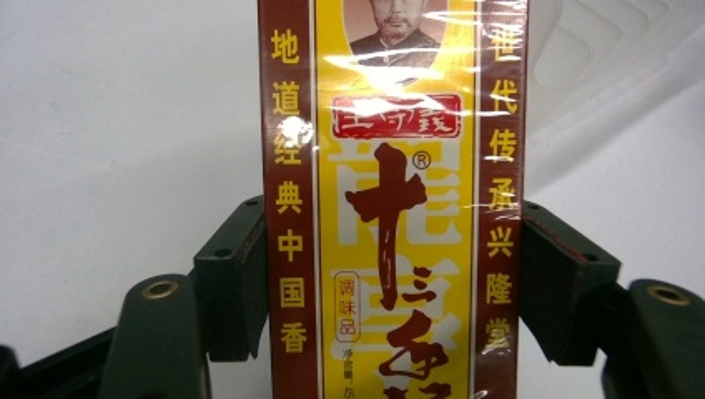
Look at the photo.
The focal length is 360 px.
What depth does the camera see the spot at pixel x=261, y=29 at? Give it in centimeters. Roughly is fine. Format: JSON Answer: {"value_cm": 7}
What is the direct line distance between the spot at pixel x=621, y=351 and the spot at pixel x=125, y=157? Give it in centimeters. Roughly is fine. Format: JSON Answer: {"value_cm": 21}
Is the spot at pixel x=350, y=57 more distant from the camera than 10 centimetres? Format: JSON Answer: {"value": false}
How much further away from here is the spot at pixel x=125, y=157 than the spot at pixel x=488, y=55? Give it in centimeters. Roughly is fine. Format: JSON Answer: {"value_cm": 12}
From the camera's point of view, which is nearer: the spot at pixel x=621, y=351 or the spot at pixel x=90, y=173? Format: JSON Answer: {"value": "spot at pixel x=621, y=351"}
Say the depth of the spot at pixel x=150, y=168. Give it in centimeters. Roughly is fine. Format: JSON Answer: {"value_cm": 19}
